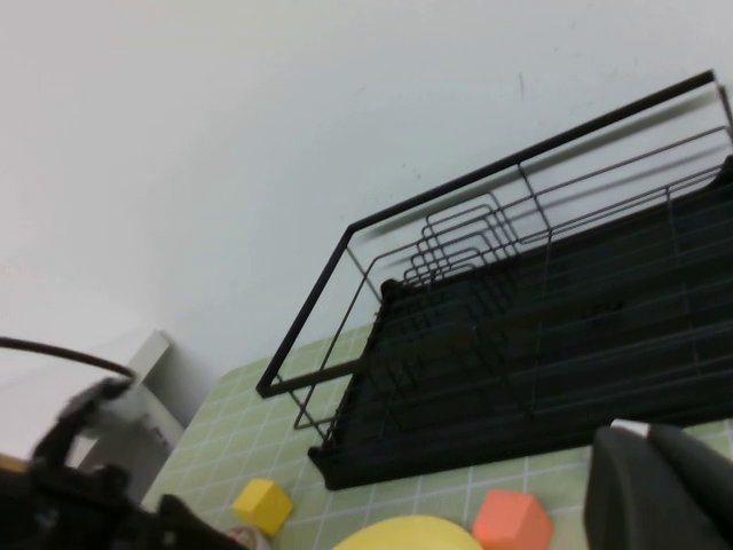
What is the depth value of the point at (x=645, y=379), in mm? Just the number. 533
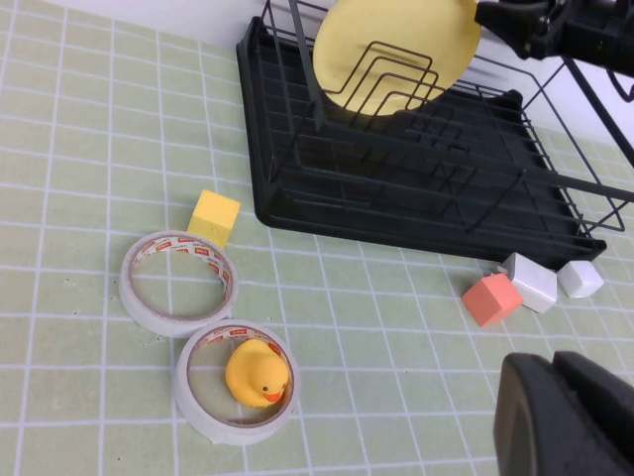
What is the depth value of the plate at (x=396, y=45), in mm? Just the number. 699
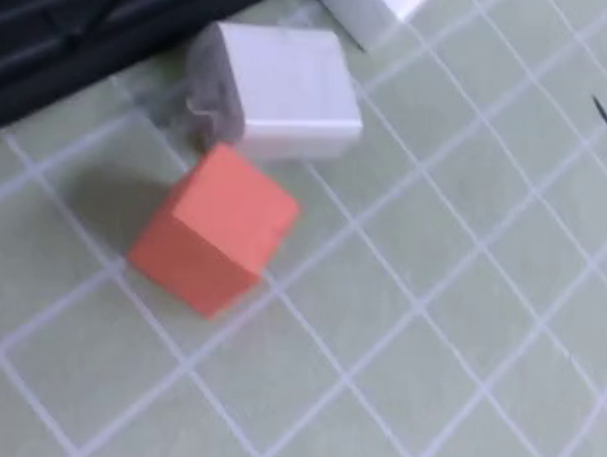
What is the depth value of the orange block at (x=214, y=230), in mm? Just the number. 369
